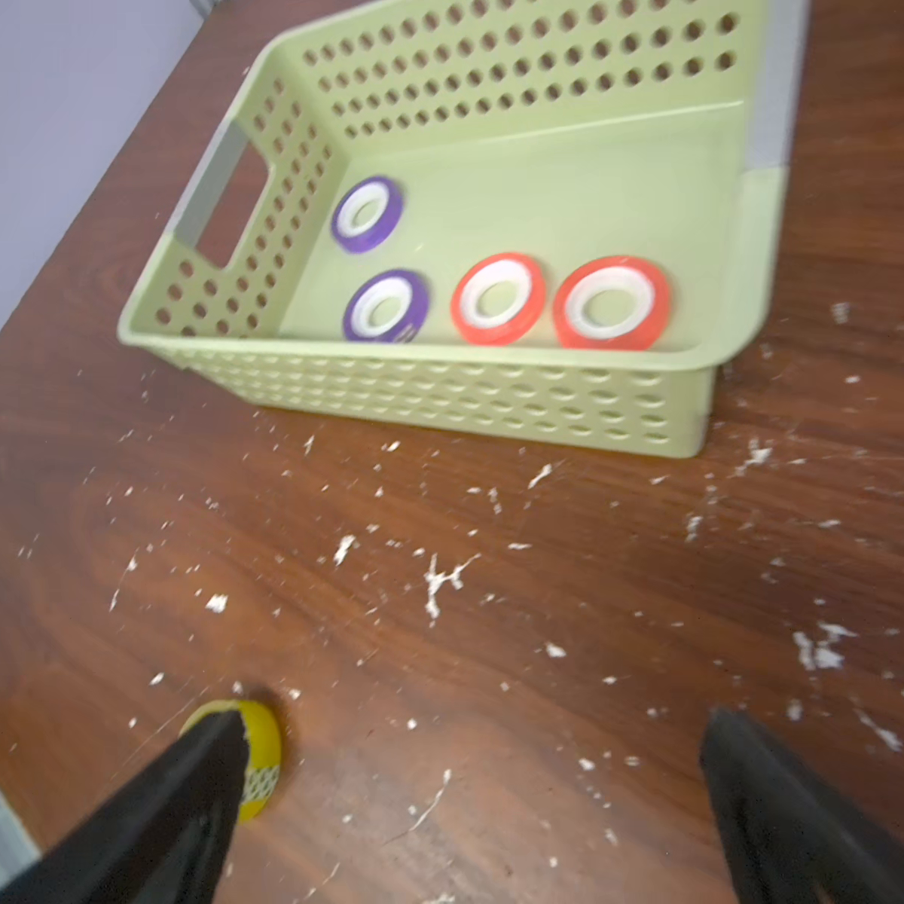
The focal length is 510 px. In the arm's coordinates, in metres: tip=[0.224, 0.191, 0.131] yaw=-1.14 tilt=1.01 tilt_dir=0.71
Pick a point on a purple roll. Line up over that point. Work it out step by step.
Purple roll: pixel (372, 202)
Where the gripper would land: (575, 744)
Offset right in the image ≈ -0.105 m
Offset up in the image ≈ 0.318 m
Image right, in the arm's axes = (cos(yaw), sin(yaw)) = (cos(-1.14), sin(-1.14)) = (0.418, -0.909)
Image up, in the arm's axes = (-sin(yaw), cos(yaw)) = (0.909, 0.418)
Move = offset right × image right + offset up × image up = -0.105 × (0.418, -0.909) + 0.318 × (0.909, 0.418) = (0.245, 0.228) m
New position = tip + move = (0.224, 0.191) + (0.245, 0.228) = (0.469, 0.419) m
Length of the move = √(0.245² + 0.228²) = 0.335 m
Lined up before moving (within 0.02 m)? 0.335 ≥ 0.02, so no
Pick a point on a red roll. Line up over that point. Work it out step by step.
Red roll: pixel (613, 274)
Where the gripper would land: (575, 744)
Offset right in the image ≈ 0.044 m
Offset up in the image ≈ 0.193 m
Image right, in the arm's axes = (cos(yaw), sin(yaw)) = (cos(-1.14), sin(-1.14)) = (0.418, -0.909)
Image up, in the arm's axes = (-sin(yaw), cos(yaw)) = (0.909, 0.418)
Move = offset right × image right + offset up × image up = 0.044 × (0.418, -0.909) + 0.193 × (0.909, 0.418) = (0.194, 0.041) m
New position = tip + move = (0.224, 0.191) + (0.194, 0.041) = (0.418, 0.232) m
Length of the move = √(0.194² + 0.041²) = 0.198 m
Lined up before moving (within 0.02 m)? 0.198 ≥ 0.02, so no
